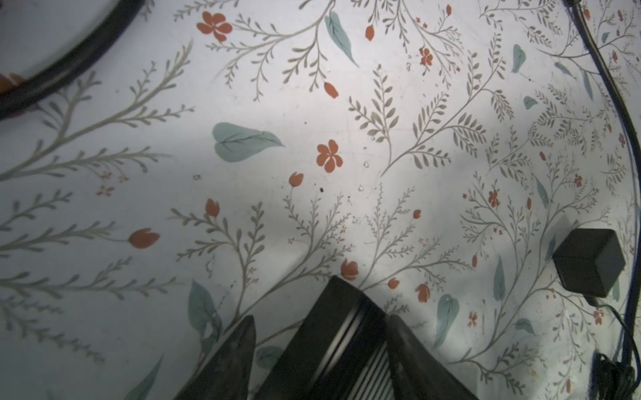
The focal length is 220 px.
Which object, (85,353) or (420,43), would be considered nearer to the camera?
(85,353)

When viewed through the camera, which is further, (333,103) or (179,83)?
(333,103)

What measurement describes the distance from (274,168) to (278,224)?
0.088ft

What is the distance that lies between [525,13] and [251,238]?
316 mm

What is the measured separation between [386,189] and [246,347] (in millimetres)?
105

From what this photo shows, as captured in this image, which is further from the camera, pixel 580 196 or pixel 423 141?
pixel 580 196

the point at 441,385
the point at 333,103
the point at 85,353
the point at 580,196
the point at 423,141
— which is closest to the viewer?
the point at 441,385

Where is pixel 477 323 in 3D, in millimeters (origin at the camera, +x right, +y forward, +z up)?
(111, 160, -83)

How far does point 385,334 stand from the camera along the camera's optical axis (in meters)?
0.095

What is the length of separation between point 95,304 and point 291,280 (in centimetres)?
7.6

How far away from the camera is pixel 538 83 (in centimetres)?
21.7

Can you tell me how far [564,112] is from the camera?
0.230m

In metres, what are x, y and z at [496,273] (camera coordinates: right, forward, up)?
(0.134, 0.171, -0.052)

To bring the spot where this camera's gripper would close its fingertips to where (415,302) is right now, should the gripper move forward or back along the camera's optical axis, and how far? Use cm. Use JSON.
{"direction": "forward", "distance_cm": 4.7}

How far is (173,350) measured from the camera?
0.093 meters

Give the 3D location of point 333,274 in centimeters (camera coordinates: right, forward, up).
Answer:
(0.7, 12.0, -3.7)

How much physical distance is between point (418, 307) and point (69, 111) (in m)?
0.193

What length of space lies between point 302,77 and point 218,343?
13.0 centimetres

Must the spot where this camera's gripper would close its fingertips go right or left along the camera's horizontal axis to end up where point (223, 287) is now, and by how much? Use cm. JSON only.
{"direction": "left", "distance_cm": 4.3}

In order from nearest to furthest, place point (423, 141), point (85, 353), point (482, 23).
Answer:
1. point (85, 353)
2. point (423, 141)
3. point (482, 23)

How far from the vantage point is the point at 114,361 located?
0.086m

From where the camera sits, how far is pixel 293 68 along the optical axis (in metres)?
0.123

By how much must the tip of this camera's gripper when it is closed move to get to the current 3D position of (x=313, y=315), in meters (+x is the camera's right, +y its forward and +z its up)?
(-0.003, 0.014, -0.001)

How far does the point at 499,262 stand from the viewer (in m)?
0.174

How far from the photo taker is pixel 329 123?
12.8 centimetres

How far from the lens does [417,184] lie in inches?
5.88

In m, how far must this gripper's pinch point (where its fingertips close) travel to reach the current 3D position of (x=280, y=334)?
0.026
